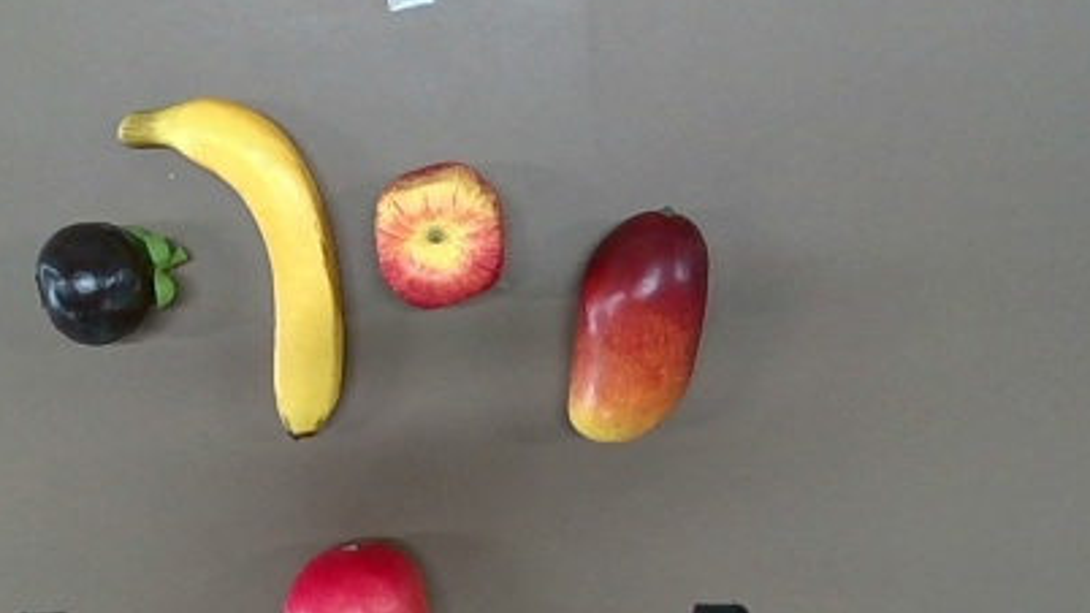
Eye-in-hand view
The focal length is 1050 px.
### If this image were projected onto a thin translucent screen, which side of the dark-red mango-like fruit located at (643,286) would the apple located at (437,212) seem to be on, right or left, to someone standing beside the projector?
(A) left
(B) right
A

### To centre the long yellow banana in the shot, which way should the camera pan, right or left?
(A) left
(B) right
A

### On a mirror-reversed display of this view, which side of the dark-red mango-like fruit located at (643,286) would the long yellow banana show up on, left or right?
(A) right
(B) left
A

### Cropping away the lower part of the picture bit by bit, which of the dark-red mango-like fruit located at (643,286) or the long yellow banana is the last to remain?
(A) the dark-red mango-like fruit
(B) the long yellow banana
B

